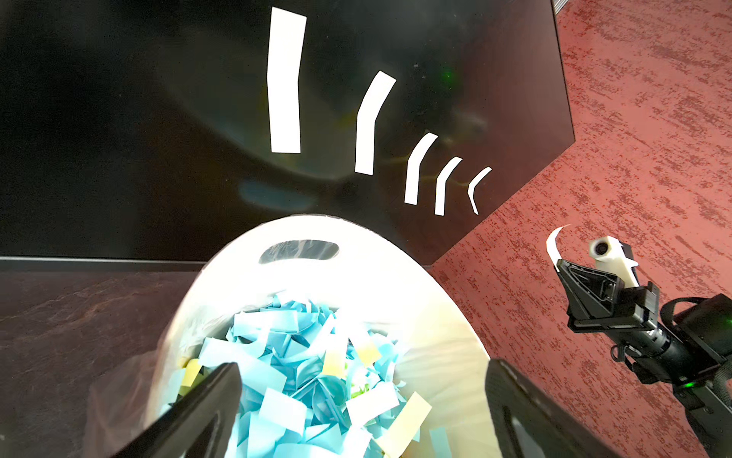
Query: In the approach direction, what's the distance between the fingertips and the sticky note located at (370,404)? I need it in mm. Tell me briefly.
Result: Roughly 71 mm ahead of the tips.
Query: quick one: wrist camera frame, up or down for the fingers to point at the sticky note located at (370,404)
Answer in a sentence.
Result: Move down in the image.
Query: sideways offset the sticky note located at (370,404) vs gripper
I need it in mm. Answer in a sentence.
Result: My estimate is 5 mm to the right.
